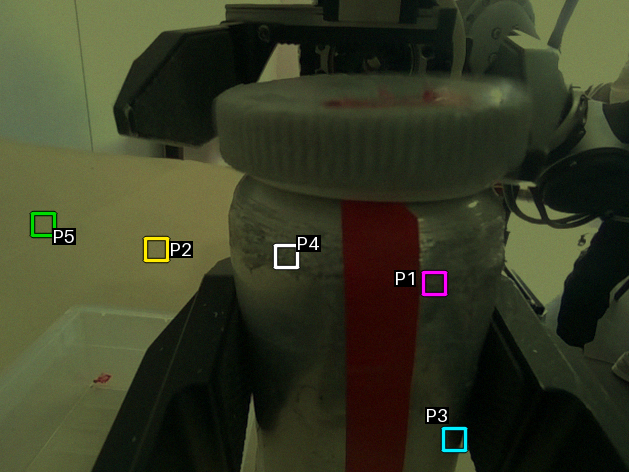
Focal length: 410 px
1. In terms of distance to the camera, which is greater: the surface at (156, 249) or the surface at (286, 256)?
surface at (156, 249)
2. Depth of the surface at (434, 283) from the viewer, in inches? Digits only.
2.2
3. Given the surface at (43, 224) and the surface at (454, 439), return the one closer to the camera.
surface at (454, 439)
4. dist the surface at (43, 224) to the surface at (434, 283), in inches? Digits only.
18.4
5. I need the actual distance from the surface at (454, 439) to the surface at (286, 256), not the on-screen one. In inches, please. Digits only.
1.8
